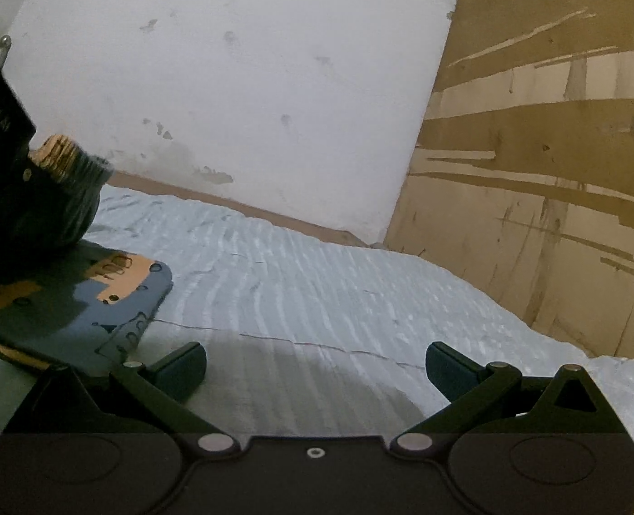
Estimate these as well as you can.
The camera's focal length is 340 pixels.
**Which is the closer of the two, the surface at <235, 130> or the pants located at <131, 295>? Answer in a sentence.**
For the surface at <235, 130> versus the pants located at <131, 295>, closer to the camera is the pants located at <131, 295>.

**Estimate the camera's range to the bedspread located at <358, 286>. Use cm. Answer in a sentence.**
Along the camera's viewing axis, the bedspread located at <358, 286> is 43.6 cm out.

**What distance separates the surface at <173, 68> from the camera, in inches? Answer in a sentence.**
In camera coordinates, the surface at <173, 68> has a depth of 49.8 in.

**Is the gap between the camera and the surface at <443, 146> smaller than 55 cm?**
nope

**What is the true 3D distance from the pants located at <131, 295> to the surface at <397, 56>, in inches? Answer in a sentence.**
A string stretched from the pants located at <131, 295> to the surface at <397, 56> would measure 65.7 in.

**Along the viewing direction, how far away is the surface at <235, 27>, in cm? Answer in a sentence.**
The range from the camera to the surface at <235, 27> is 126.5 cm.

